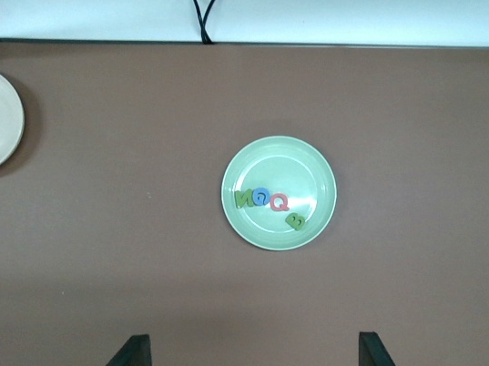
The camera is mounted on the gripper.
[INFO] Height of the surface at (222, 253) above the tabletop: 0.0 cm.
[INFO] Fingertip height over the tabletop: 46.0 cm.
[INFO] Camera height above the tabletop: 62.8 cm.
